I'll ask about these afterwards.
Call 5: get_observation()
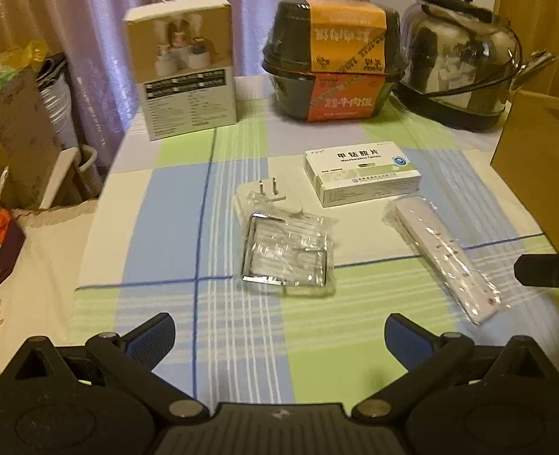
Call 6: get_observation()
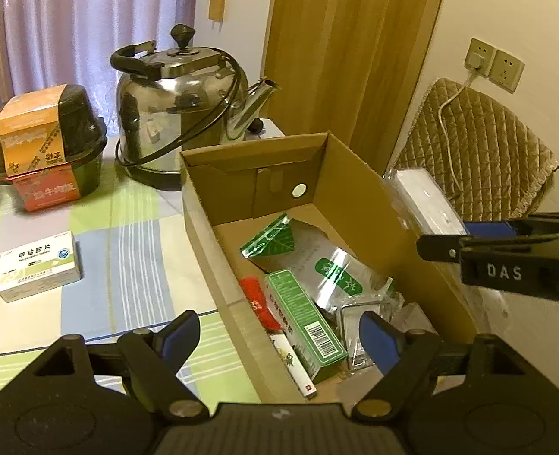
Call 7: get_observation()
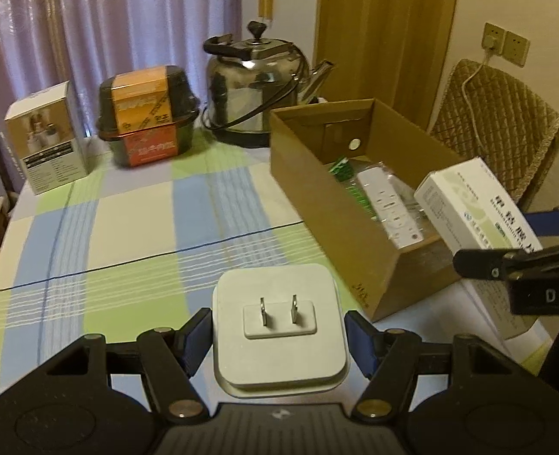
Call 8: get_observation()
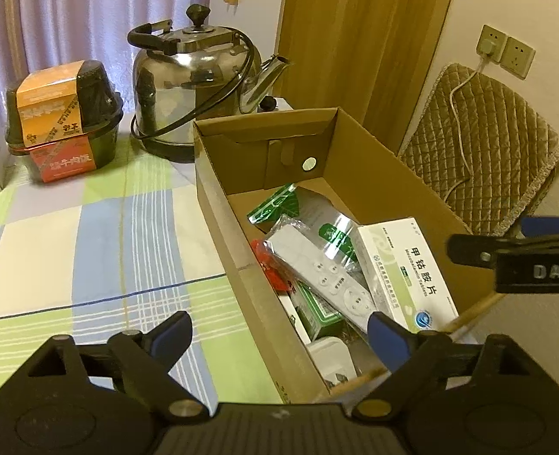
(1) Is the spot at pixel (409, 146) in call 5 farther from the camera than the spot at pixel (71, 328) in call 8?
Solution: Yes
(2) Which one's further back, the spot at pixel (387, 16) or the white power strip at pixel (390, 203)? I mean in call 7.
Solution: The spot at pixel (387, 16)
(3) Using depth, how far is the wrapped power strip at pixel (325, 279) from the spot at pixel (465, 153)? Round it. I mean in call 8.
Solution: 65 cm
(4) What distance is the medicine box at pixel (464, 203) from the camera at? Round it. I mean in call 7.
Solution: 18 cm
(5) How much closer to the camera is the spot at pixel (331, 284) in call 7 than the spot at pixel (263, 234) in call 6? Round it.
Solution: 29 cm
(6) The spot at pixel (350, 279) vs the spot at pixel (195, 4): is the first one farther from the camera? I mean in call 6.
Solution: No
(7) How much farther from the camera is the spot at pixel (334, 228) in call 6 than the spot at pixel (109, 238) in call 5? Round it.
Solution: 18 cm
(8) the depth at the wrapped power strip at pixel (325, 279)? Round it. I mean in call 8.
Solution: 30 cm
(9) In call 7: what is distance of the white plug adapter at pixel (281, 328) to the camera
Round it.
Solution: 13 cm
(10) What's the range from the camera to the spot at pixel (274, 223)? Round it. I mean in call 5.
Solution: 29 cm
